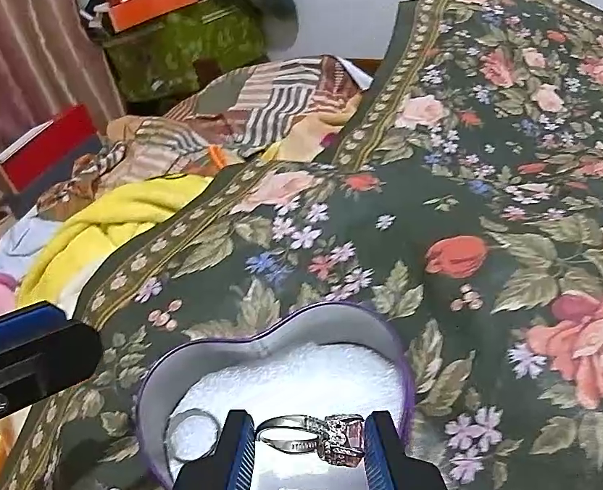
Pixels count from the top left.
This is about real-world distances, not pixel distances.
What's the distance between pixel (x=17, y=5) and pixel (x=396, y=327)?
About 1.797 m
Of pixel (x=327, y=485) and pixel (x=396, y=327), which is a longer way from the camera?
Pixel (x=396, y=327)
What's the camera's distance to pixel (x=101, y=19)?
About 1.336 m
